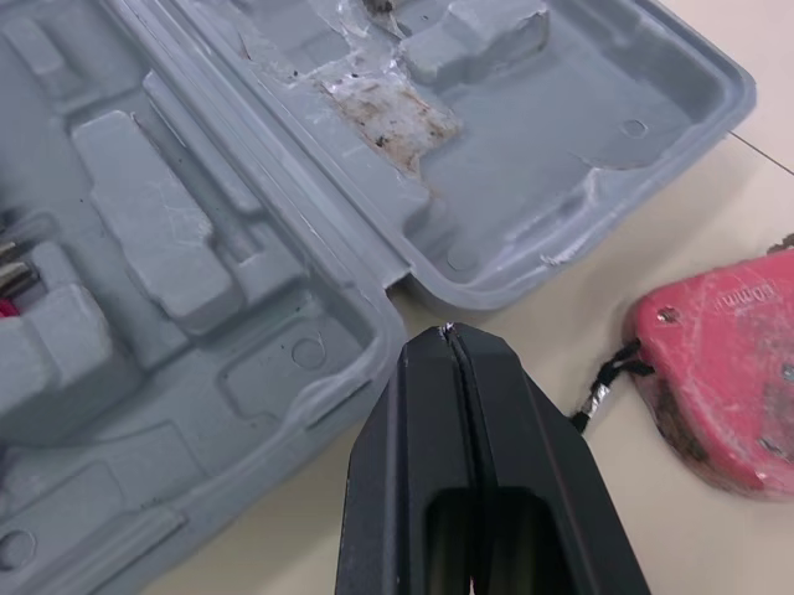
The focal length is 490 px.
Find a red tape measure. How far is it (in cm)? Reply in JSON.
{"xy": [726, 373], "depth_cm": 11.4}
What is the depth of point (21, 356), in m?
0.101
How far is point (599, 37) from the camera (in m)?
0.166
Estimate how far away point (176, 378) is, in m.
0.116
